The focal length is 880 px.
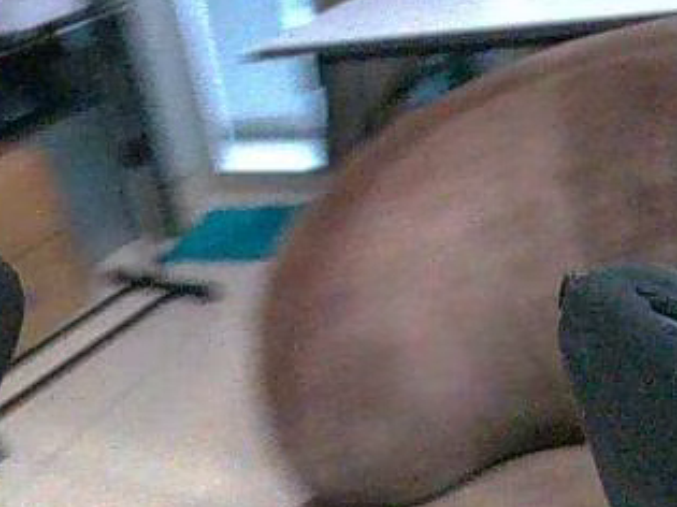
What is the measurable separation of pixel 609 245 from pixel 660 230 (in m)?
0.043

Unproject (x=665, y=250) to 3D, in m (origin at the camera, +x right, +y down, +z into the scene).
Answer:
(0.278, -0.003, 0.802)

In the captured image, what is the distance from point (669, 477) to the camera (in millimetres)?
85

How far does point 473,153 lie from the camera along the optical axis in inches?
32.97

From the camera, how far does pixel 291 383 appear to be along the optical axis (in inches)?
30.74

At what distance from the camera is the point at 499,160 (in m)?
0.837

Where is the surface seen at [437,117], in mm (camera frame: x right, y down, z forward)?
(94, -133, 870)

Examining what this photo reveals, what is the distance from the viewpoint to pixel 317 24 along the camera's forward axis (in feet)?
4.061

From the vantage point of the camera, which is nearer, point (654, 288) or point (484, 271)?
point (654, 288)

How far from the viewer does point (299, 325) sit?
0.779 m

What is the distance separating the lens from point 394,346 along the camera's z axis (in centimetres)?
78.8

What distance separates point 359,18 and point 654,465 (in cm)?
117.4

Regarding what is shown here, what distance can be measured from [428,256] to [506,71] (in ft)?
0.730

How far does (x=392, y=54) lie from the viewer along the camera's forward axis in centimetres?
108.1

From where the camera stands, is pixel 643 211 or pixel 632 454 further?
pixel 643 211

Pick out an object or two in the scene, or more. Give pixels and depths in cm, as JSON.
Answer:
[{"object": "sofa", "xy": [510, 295], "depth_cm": 82.6}]

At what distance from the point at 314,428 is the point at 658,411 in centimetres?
71.1
